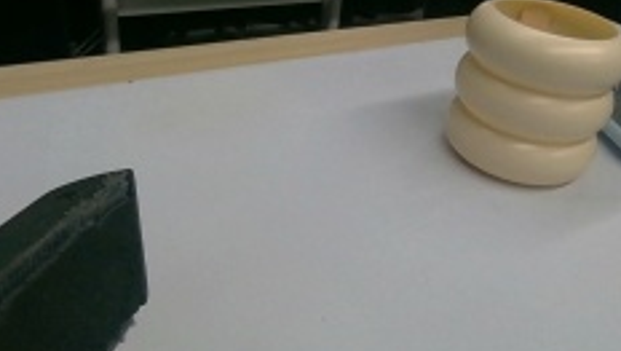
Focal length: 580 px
If I'm looking through this camera, how far away is the spot at (488,341), in cm?
25.2 cm

The spot at (293,261) is how far from the camera, in cm?
28.5 cm

Based on this photo, what's the distance between the spot at (295,186) and the spot at (488,62), in cm?
13.5 cm

